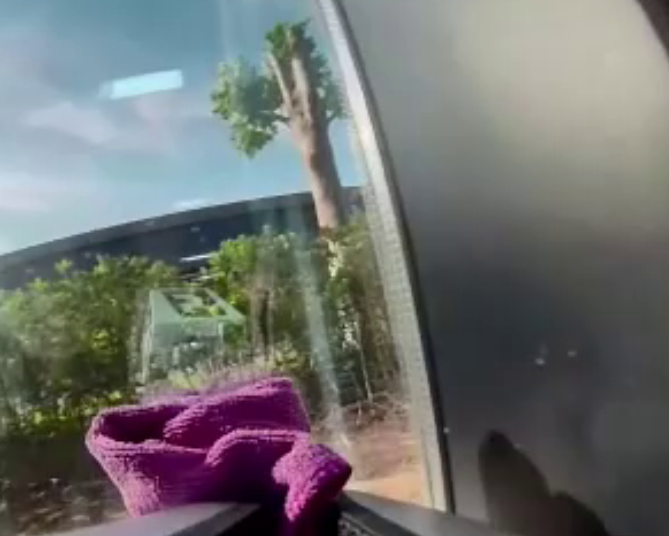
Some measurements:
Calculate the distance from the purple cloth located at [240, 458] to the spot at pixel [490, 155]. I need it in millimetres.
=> 125 millimetres
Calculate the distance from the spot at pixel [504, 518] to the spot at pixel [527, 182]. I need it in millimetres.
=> 131 millimetres
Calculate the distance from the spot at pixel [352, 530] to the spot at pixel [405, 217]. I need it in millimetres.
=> 125 millimetres
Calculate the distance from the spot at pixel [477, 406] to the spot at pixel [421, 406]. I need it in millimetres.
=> 33 millimetres
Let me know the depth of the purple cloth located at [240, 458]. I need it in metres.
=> 0.090 metres
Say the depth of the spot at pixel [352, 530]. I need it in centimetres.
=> 7.6 centimetres
